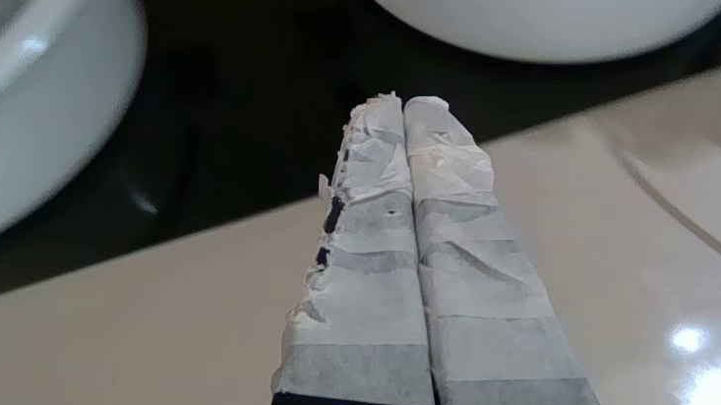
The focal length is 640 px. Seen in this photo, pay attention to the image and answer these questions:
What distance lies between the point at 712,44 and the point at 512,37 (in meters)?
0.157

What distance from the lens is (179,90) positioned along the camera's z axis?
17.47 inches

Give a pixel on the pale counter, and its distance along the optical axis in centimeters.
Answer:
(14, 386), 34.0 centimeters

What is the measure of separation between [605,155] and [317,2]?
0.787 feet

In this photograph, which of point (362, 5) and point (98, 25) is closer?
point (98, 25)

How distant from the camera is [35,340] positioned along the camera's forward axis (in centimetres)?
35.3

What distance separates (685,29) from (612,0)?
0.087 meters

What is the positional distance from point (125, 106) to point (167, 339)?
174 millimetres

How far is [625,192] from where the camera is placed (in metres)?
0.404

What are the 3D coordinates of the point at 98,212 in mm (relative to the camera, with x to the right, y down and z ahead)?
(-162, 6, 394)

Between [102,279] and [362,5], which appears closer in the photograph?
[102,279]

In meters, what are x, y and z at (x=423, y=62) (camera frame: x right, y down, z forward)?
(0.045, -0.100, 0.452)

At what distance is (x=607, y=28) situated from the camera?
0.399 meters

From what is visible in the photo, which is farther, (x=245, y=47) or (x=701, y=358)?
(x=245, y=47)

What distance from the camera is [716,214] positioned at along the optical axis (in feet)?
1.282

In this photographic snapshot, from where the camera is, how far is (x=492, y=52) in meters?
0.429

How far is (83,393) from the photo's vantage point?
13.35 inches

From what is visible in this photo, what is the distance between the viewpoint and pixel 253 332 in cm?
35.7
